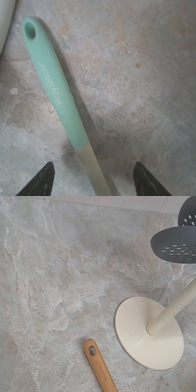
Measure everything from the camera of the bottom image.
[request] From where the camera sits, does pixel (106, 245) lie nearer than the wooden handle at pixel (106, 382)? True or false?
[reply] False.
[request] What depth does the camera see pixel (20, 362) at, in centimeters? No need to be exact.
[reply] That's 29cm.
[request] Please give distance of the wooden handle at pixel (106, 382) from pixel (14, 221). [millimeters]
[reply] It's about 328mm.
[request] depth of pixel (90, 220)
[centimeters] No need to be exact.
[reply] It's 53cm away.
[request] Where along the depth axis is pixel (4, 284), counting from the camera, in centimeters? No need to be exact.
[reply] 35cm from the camera.
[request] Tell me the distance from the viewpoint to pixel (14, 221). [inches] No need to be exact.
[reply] I'd estimate 17in.
